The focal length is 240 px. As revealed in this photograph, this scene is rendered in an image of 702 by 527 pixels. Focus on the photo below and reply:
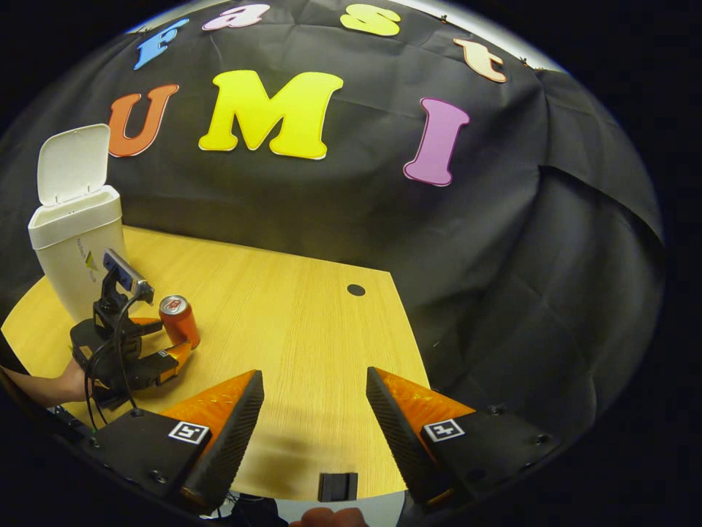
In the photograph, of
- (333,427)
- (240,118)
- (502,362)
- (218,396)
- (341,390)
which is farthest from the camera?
(502,362)

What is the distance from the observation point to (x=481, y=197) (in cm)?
62.8

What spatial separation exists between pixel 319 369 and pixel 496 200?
745 millimetres

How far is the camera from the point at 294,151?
527mm

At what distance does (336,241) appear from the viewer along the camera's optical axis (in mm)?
699

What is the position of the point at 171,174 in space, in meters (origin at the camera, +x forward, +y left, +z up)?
(0.497, 0.519, 0.314)

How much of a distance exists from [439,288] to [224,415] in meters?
0.821

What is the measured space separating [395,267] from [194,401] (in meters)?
0.726

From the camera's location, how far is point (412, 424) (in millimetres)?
77

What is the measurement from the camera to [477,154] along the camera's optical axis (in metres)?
0.555

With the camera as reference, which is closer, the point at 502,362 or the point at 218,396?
the point at 218,396

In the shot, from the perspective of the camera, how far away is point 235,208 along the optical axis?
23.66 inches

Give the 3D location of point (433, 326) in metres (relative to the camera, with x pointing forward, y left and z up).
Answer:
(0.881, -0.346, -0.285)

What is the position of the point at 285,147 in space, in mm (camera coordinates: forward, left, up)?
(518, 156, 342)

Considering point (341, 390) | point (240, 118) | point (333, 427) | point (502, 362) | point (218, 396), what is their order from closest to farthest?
point (218, 396) < point (333, 427) < point (341, 390) < point (240, 118) < point (502, 362)

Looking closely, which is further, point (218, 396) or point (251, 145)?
point (251, 145)

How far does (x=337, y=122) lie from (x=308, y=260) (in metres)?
0.485

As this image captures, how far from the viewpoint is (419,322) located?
0.880 metres

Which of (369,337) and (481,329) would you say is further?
(481,329)

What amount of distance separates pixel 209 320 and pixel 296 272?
307 millimetres

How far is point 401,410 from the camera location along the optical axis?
91 millimetres

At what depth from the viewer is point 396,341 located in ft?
1.729

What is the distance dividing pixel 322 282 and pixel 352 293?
9.4 cm
